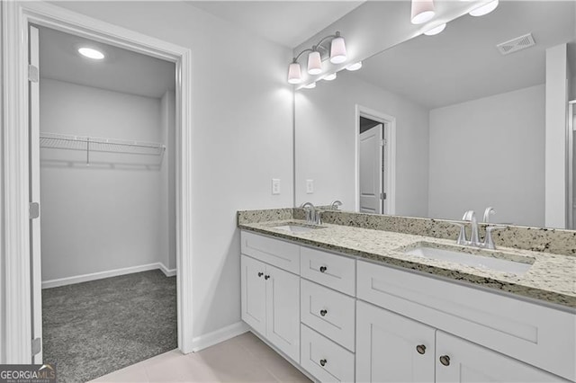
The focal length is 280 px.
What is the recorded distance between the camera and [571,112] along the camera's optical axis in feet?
3.75

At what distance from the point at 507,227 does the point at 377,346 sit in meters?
0.83

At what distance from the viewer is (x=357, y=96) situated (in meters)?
2.03

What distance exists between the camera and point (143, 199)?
12.2 feet

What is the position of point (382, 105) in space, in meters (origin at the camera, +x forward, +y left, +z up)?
(1.87, -0.63, 0.57)

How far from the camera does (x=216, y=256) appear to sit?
6.73 ft

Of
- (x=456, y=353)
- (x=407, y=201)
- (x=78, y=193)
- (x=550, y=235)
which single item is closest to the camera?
(x=456, y=353)

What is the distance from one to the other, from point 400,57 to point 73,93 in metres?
3.54

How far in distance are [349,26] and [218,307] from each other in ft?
7.43

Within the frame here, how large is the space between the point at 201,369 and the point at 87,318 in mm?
1347

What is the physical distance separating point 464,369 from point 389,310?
294 millimetres

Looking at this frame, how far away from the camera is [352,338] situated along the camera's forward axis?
1288mm

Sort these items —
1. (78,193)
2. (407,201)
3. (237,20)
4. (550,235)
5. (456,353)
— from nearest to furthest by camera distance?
(456,353), (550,235), (407,201), (237,20), (78,193)

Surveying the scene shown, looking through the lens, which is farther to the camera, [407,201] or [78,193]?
[78,193]

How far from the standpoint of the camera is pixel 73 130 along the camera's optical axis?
323cm

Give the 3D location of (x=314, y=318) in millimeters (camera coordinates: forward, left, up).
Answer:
(1491, -142, -680)

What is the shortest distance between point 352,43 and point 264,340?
2.19 m

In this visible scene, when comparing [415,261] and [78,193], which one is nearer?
[415,261]

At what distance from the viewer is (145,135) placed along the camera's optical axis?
3742mm

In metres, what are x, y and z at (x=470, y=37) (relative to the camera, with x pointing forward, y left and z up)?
(1.43, -0.93, 0.79)

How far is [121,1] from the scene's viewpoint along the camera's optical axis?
5.47 feet

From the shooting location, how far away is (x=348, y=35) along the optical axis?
6.63 ft

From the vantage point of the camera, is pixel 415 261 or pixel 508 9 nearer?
pixel 415 261
